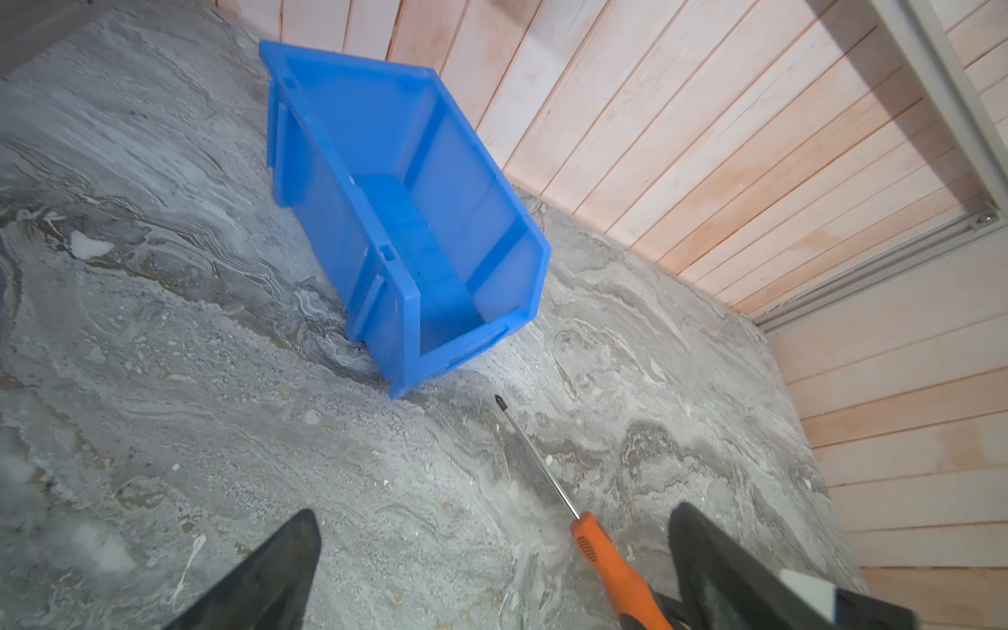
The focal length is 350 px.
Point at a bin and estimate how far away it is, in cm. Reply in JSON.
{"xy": [428, 241], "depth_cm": 38.7}
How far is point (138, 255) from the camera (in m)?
0.248
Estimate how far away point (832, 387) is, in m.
0.694
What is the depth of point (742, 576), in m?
0.069
